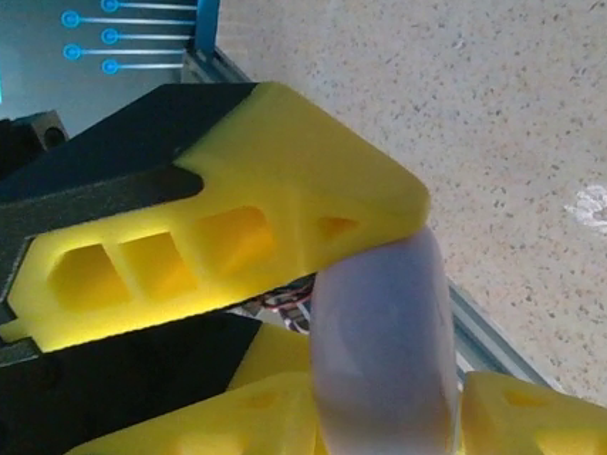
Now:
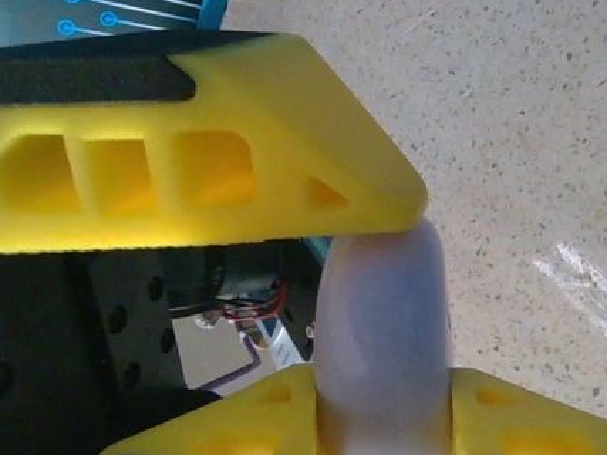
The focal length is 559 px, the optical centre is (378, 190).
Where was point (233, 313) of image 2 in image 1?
[275, 302]
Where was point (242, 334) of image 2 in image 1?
[287, 321]
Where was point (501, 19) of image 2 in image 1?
out of view
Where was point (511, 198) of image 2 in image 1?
[519, 143]
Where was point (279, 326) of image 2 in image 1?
hidden
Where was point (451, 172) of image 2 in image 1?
[457, 128]
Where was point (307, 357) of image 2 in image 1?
hidden
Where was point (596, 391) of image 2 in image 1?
out of view
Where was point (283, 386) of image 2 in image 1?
on the gripper
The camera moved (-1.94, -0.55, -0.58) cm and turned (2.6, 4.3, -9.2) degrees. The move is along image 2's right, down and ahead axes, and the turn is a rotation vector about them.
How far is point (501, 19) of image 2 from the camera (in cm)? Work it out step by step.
Same point in image 1: out of view, so can't triangulate
Depth ≈ 32.9 cm
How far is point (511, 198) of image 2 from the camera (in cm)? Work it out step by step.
Same point in image 1: (519, 143)
Lens distortion: small
With the camera's turn undone = (519, 143) rotated by (-2.6, -4.3, 9.2) degrees = (479, 188)
Parallax in x = 479 - 511 = -32 px
Pixels from centre = 479 - 378 = 101 px
Depth = (focal length · move right - pixels from centre · move ahead) / parallax = (559 · (-1.94) - 101 · (-0.58)) / (-32) = (-1084.46 - (-58.58)) / (-32) = -1025.88 / (-32) = 32.1 cm
